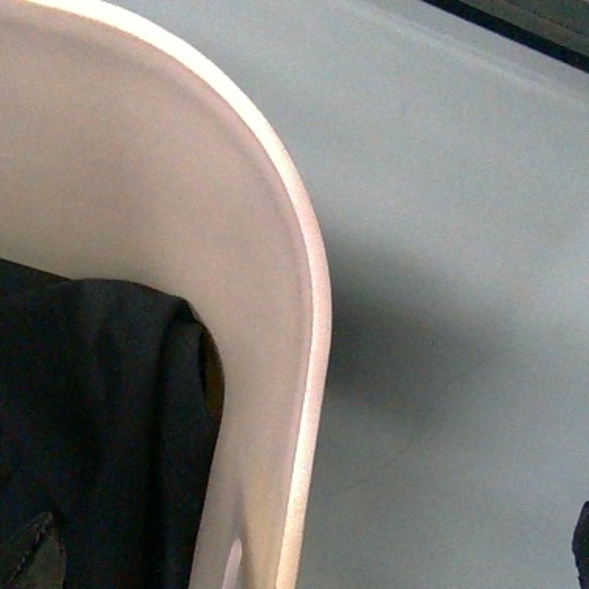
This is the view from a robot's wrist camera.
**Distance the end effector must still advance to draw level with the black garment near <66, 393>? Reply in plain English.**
113mm forward.

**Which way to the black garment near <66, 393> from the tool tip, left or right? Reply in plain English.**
Left, that's it.

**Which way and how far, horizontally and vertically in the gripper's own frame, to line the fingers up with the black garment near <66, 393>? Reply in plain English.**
It's 73mm left and 43mm down in the gripper's frame.

